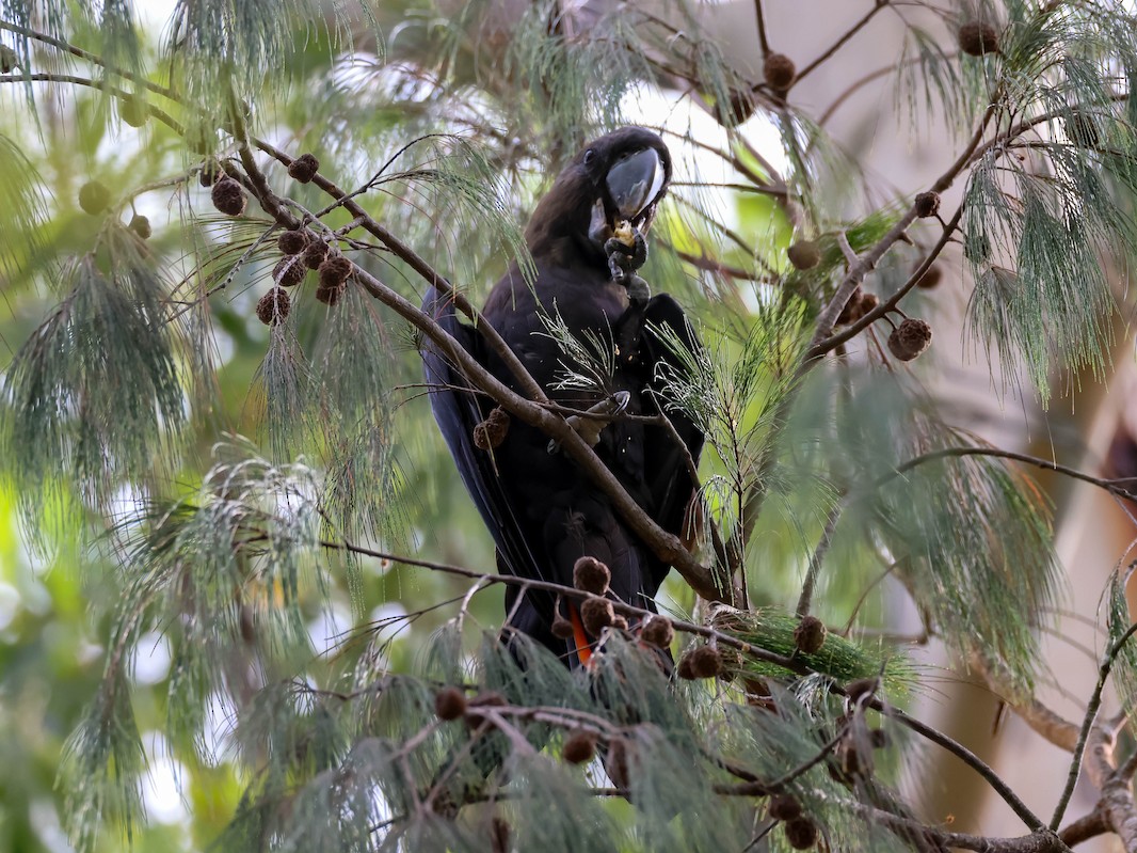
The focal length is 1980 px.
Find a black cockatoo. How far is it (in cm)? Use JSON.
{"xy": [629, 382], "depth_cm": 145.7}
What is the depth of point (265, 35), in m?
1.061
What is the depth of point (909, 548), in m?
1.197
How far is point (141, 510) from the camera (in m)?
1.122
